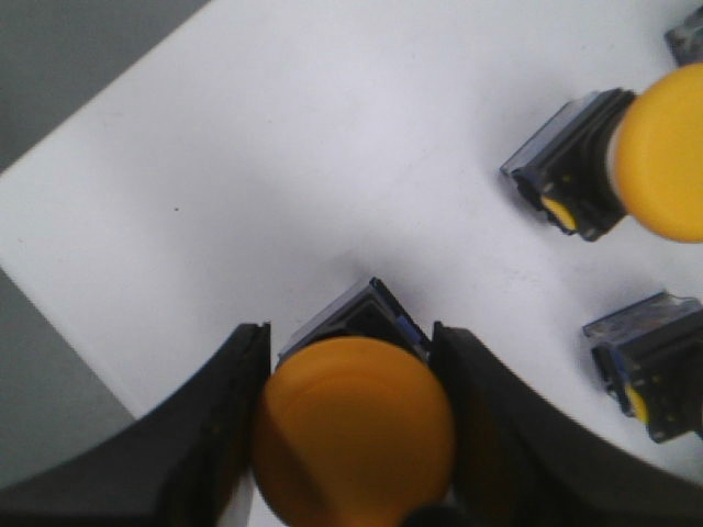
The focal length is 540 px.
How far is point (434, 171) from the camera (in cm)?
19.0
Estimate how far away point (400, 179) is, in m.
0.19
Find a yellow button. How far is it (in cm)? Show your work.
Pixel: (657, 161)
Opposite edges: (657, 82), (657, 233)
Size in the image = 233 − 82 = 151 px
True size ≈ 3.2 cm
Depth = focal length × true size ÷ size in the image = 540 × 3.2 ÷ 151 = 11.4 cm
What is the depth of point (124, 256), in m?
0.19
